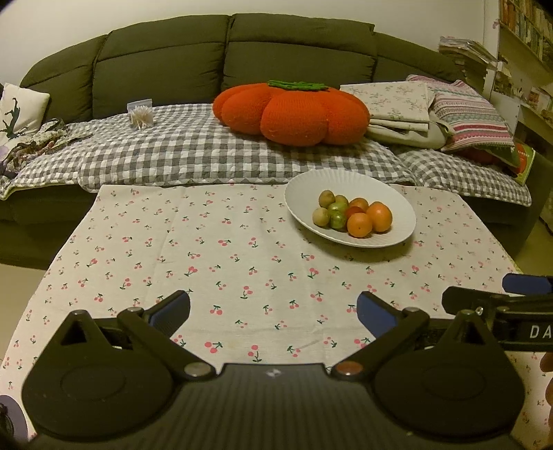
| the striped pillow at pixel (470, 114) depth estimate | 56.3 cm |
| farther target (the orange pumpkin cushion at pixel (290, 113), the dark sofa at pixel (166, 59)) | the dark sofa |
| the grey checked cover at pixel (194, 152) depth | 47.3 cm |
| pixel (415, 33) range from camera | 88.7 cm |
